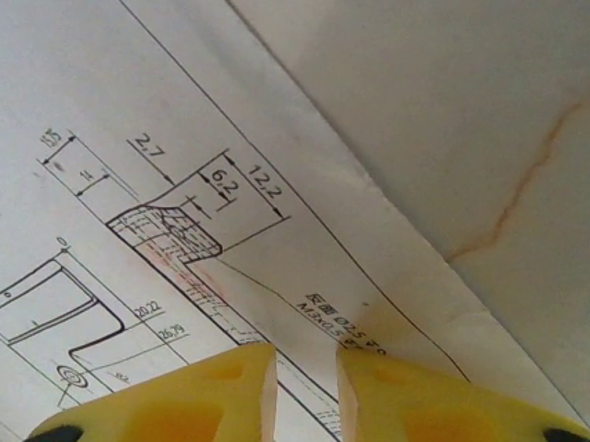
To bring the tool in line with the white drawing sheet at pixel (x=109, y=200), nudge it left.
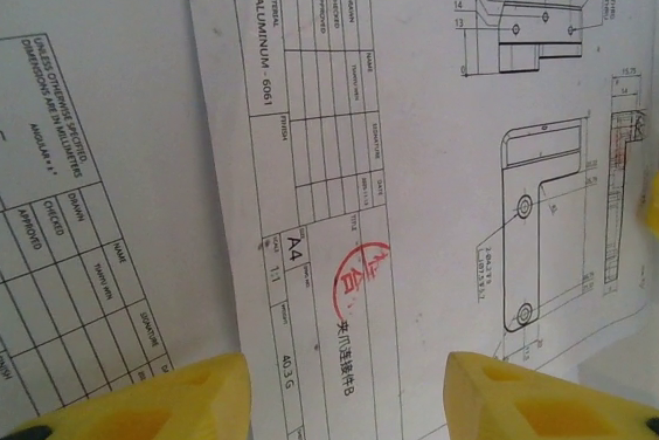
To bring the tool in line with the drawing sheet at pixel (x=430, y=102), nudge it right.
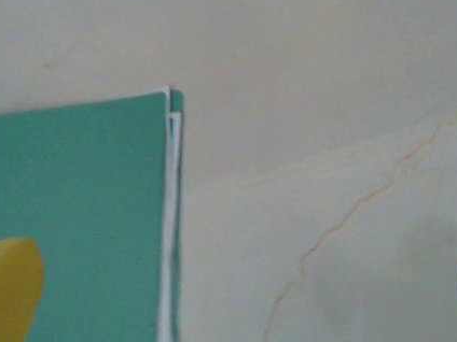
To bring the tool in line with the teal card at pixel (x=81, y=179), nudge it left.
